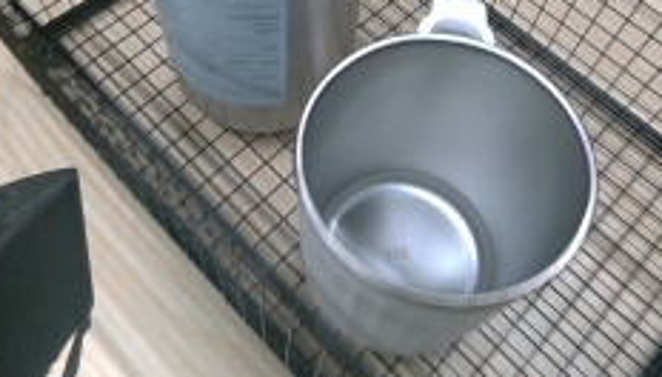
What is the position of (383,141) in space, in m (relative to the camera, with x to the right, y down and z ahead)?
(0.021, -0.019, 0.248)

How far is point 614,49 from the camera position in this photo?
337 millimetres

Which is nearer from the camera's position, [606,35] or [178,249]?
[178,249]

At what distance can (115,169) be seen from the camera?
11.27 inches

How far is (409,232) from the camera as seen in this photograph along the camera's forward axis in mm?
261

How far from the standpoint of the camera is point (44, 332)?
0.07 metres

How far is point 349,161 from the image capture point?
249 millimetres

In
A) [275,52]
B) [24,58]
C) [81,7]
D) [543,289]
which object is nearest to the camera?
[275,52]

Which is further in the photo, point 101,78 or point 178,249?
point 101,78

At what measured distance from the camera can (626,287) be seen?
0.28 meters

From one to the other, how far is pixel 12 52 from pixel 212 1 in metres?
0.15

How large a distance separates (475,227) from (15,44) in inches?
9.10

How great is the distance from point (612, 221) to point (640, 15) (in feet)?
0.45

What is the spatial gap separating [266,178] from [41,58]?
0.13m

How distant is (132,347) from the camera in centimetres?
26.0

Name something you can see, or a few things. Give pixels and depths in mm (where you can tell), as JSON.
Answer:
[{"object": "black wire basket", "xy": [640, 372]}, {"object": "shorter steel mug", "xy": [443, 195], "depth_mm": 264}]

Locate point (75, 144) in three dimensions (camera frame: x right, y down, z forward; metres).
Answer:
(-0.122, -0.021, 0.296)

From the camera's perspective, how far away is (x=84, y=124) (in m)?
0.29
